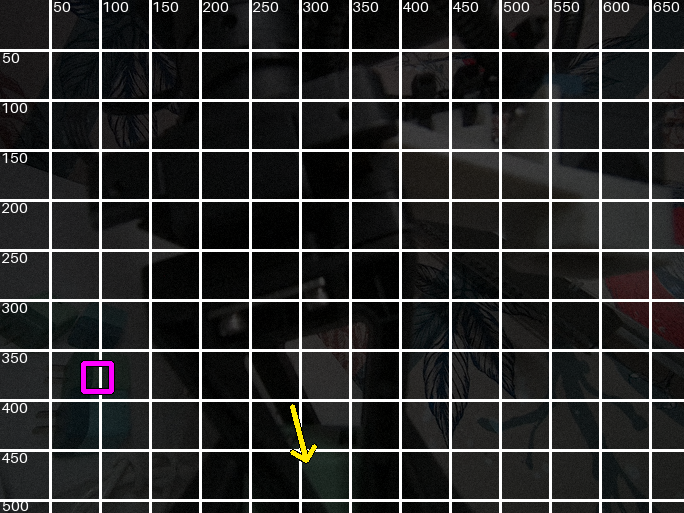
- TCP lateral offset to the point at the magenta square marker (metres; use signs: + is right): -0.196
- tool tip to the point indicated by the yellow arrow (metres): 0.018
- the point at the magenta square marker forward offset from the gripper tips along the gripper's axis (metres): 0.122
